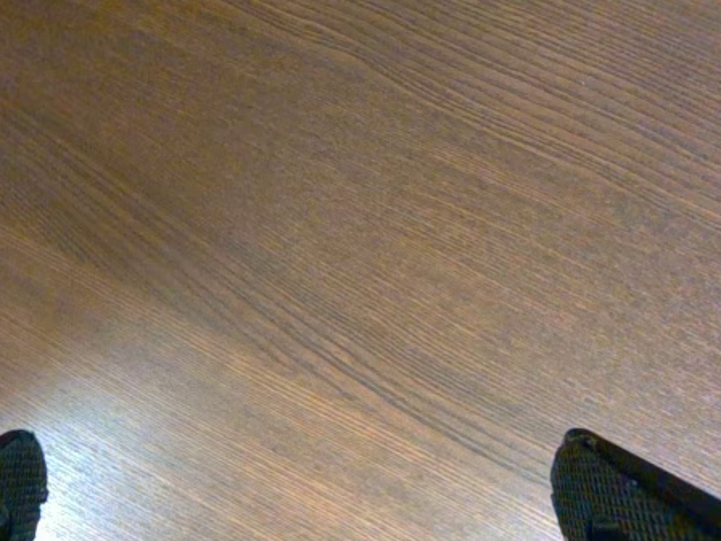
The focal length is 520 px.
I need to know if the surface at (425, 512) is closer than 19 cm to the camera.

no

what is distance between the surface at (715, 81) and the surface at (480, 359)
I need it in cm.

19

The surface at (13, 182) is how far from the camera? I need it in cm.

31

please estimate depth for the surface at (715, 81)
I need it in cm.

29

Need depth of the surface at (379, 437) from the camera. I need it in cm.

31

